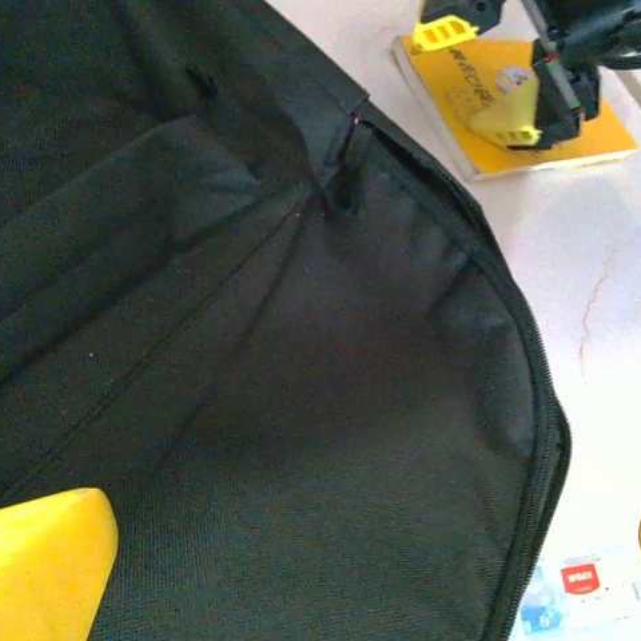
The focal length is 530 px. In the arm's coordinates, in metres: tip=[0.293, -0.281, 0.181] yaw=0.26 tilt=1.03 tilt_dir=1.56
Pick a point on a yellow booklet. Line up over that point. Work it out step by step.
Yellow booklet: at (454, 80)
Spot straight below the gripper: (245, 568)
Error right in the image ≈ 0.134 m
Error up in the image ≈ 0.369 m
Image right, in the arm's axes = (cos(yaw), sin(yaw)) = (cos(0.26), sin(0.26)) = (0.966, 0.257)
Image up, in the arm's axes = (-sin(yaw), cos(yaw)) = (-0.257, 0.966)
Move = error right × image right + error up × image up = 0.134 × (0.966, 0.257) + 0.369 × (-0.257, 0.966) = (0.035, 0.391) m
Target = tip + move = (0.293, -0.281) + (0.035, 0.391) = (0.328, 0.110) m
Distance to move = √(0.035² + 0.391²) = 0.393 m
Already lined up (within 0.02 m)? 0.393 ≥ 0.02, so no
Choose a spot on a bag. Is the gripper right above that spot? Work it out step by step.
Bag: at (231, 313)
Spot straight below the gripper: (245, 568)
Error right in the image ≈ -0.018 m
Error up in the image ≈ 0.100 m
Image right, in the arm's axes = (cos(yaw), sin(yaw)) = (cos(0.26), sin(0.26)) = (0.966, 0.257)
Image up, in the arm's axes = (-sin(yaw), cos(yaw)) = (-0.257, 0.966)
Move = error right × image right + error up × image up = -0.018 × (0.966, 0.257) + 0.100 × (-0.257, 0.966) = (-0.043, 0.092) m
Target = tip + move = (0.293, -0.281) + (-0.043, 0.092) = (0.250, -0.189) m
Distance to move = √((-0.043)² + 0.092²) = 0.102 m
Lined up (within 0.02 m)? 0.102 ≥ 0.02, so no
